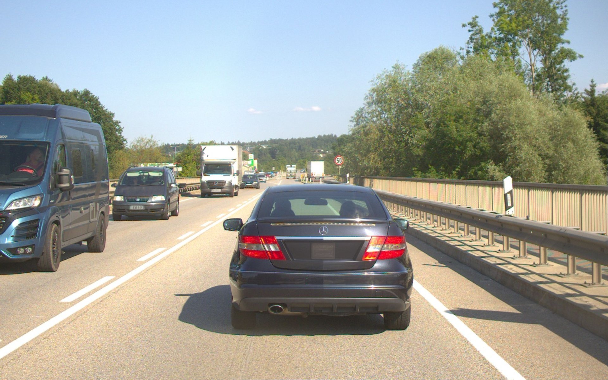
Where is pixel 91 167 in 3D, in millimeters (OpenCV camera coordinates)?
(-3641, -331, 18823)

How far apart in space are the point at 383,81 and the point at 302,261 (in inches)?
2396

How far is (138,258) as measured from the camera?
743 inches

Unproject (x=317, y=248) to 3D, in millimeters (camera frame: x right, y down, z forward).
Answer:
(123, 500, 8831)

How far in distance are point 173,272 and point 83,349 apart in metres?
7.07

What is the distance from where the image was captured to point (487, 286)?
14.3m

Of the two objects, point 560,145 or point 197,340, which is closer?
point 197,340

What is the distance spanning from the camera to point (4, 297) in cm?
1303

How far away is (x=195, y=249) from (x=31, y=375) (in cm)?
1252

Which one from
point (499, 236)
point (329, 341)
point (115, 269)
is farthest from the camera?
point (499, 236)

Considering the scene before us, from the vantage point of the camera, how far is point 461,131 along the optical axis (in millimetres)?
57039

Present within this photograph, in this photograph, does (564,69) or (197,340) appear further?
(564,69)

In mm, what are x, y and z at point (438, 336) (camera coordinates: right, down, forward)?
(1262, 1375, 10023)

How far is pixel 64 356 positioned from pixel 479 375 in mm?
3370

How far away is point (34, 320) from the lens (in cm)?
1099

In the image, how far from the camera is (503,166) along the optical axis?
5563 centimetres

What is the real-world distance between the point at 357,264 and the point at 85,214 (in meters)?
9.67

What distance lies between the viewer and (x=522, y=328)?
10490 millimetres

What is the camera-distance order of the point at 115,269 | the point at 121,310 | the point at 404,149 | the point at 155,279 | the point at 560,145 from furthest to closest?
the point at 404,149
the point at 560,145
the point at 115,269
the point at 155,279
the point at 121,310

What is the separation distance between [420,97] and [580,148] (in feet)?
46.6

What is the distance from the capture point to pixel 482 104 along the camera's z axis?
5809 centimetres

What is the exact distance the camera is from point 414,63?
6861 cm
